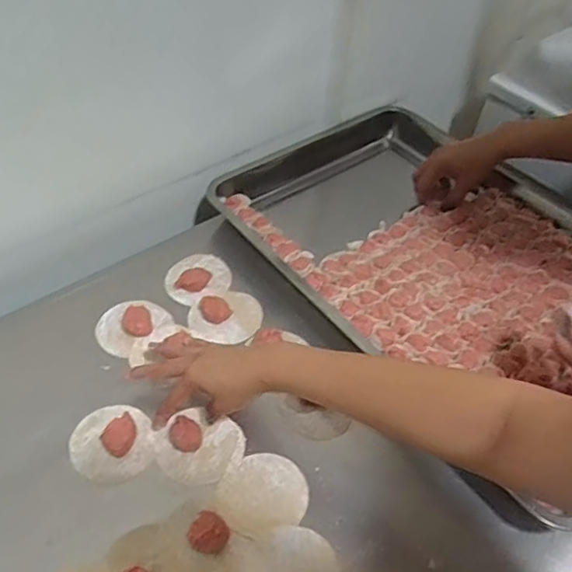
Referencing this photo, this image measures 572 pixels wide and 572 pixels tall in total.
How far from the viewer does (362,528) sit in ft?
1.711

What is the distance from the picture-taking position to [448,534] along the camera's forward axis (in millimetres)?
517

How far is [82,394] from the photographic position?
828 mm

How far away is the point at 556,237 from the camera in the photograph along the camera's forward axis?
2.443 ft

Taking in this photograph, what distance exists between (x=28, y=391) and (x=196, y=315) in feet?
1.061

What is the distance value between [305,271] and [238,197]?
0.164 m

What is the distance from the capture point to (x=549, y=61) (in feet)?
2.844

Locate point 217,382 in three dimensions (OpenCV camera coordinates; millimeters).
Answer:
(-63, 90, 516)

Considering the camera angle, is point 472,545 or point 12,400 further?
point 12,400

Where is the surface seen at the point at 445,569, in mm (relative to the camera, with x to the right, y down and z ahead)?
(144, 256, 500)

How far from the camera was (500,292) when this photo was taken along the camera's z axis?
68.3cm

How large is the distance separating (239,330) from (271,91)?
0.423 metres

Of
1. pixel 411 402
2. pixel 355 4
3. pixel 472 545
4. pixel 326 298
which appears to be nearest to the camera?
pixel 411 402

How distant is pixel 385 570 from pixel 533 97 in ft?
2.495

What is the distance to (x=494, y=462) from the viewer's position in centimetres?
36.2

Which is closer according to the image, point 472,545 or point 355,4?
point 472,545

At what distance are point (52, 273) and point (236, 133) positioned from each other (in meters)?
0.362

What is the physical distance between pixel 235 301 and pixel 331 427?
201 mm

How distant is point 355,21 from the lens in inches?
31.58

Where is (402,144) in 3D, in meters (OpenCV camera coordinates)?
(0.193, -0.234, 0.920)

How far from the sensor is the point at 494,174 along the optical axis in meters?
0.816

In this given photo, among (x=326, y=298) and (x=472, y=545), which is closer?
(x=472, y=545)

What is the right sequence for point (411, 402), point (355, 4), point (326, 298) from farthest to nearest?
point (355, 4)
point (326, 298)
point (411, 402)
